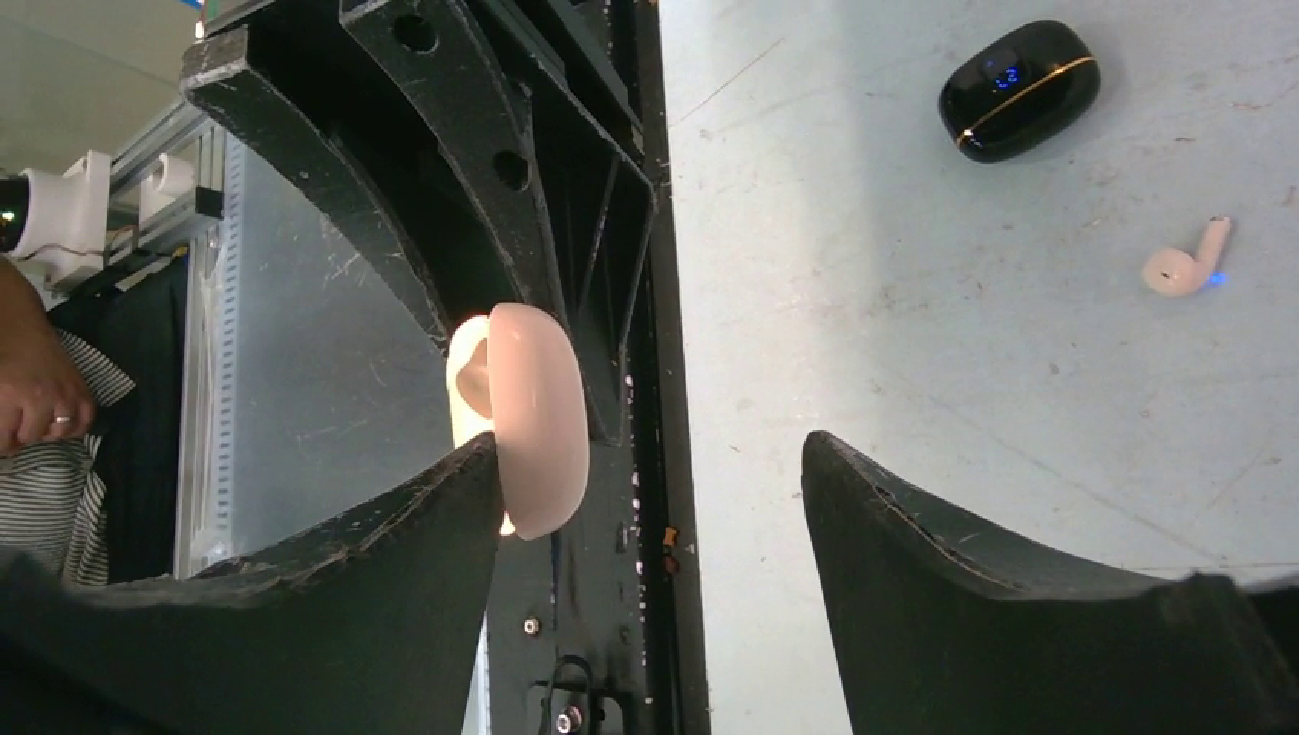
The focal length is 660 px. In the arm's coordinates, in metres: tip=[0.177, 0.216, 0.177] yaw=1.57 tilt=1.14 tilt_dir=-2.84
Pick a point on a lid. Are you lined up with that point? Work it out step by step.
Lid: at (536, 412)
Going straight down, the gripper lands at: (870, 460)
Offset right in the picture ≈ -0.015 m
Offset up in the picture ≈ 0.007 m
Picture right, in the arm's axes = (cos(yaw), sin(yaw)) = (cos(1.57), sin(1.57)) = (0.001, 1.000)
Picture up, in the arm's axes = (-sin(yaw), cos(yaw)) = (-1.000, 0.001)
Move = offset right * picture right + offset up * picture up = -0.015 * (0.001, 1.000) + 0.007 * (-1.000, 0.001) = (-0.007, -0.015) m
New position = tip + move = (0.177, 0.216) + (-0.007, -0.015) = (0.170, 0.201) m
Distance to move = sqrt((-0.007)^2 + (-0.015)^2) = 0.017 m
Lined up (within 0.02 m)? 0.017 < 0.02, so yes
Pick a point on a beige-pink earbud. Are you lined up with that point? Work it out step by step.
Beige-pink earbud: at (1186, 268)
Going straight down, the gripper lands at: (870, 460)
Offset right in the picture ≈ 0.117 m
Offset up in the picture ≈ 0.063 m
Picture right, in the arm's axes = (cos(yaw), sin(yaw)) = (cos(1.57), sin(1.57)) = (0.001, 1.000)
Picture up, in the arm's axes = (-sin(yaw), cos(yaw)) = (-1.000, 0.001)
Move = offset right * picture right + offset up * picture up = 0.117 * (0.001, 1.000) + 0.063 * (-1.000, 0.001) = (-0.063, 0.117) m
New position = tip + move = (0.177, 0.216) + (-0.063, 0.117) = (0.114, 0.333) m
Distance to move = sqrt((-0.063)^2 + 0.117^2) = 0.133 m
Lined up (within 0.02 m)? 0.133 >= 0.02, so no
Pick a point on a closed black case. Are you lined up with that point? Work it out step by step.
Closed black case: at (1020, 89)
Going straight down, the gripper lands at: (870, 460)
Offset right in the picture ≈ 0.074 m
Offset up in the picture ≈ 0.138 m
Picture right, in the arm's axes = (cos(yaw), sin(yaw)) = (cos(1.57), sin(1.57)) = (0.001, 1.000)
Picture up, in the arm's axes = (-sin(yaw), cos(yaw)) = (-1.000, 0.001)
Move = offset right * picture right + offset up * picture up = 0.074 * (0.001, 1.000) + 0.138 * (-1.000, 0.001) = (-0.138, 0.074) m
New position = tip + move = (0.177, 0.216) + (-0.138, 0.074) = (0.039, 0.290) m
Distance to move = sqrt((-0.138)^2 + 0.074^2) = 0.157 m
Lined up (within 0.02 m)? 0.157 >= 0.02, so no
